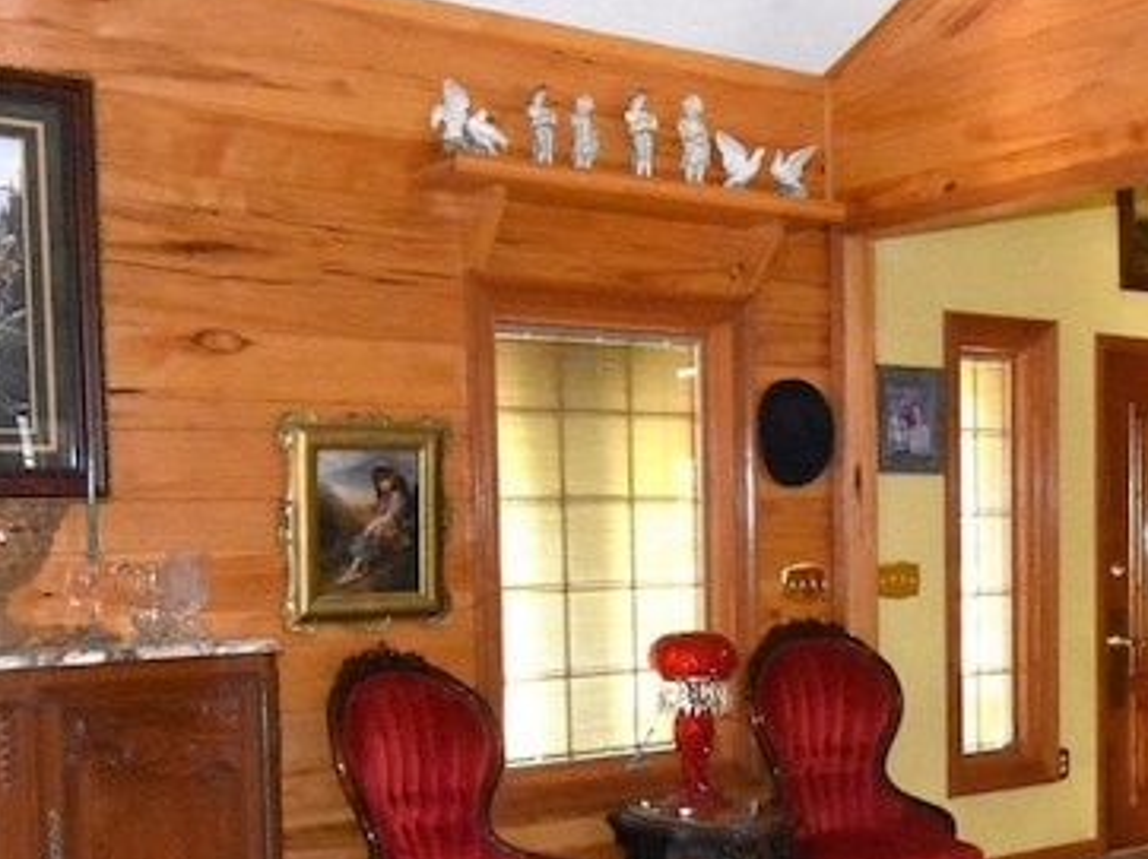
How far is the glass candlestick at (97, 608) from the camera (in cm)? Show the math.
Edges: (88, 557), (98, 649)
Physical span: about 24.2 cm
Apparent span = sqrt((98 - 88)^2 + (649 - 557)^2) = 93 px
Focal length: about 1630 px
Distance from the camera = focal length * physical span / apparent span = 1630 * 24.2 / 93 = 424.2 cm
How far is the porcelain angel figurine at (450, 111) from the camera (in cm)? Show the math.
Edges: (453, 80), (453, 153)
Physical span: about 21.3 cm
Apparent span = 153 - 80 = 73 px
Distance from the camera = focal length * physical span / apparent span = 1630 * 21.3 / 73 = 475.6 cm
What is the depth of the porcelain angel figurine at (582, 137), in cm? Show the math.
Edges: (583, 94), (584, 171)
Physical span: about 23.4 cm
Apparent span = sqrt((584 - 583)^2 + (171 - 94)^2) = 77 px
Distance from the camera = focal length * physical span / apparent span = 1630 * 23.4 / 77 = 495.4 cm
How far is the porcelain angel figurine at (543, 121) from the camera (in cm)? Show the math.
Edges: (538, 86), (546, 165)
Physical span: about 24.0 cm
Apparent span = sqrt((546 - 538)^2 + (165 - 86)^2) = 79 px
Distance from the camera = focal length * physical span / apparent span = 1630 * 24.0 / 79 = 495.2 cm
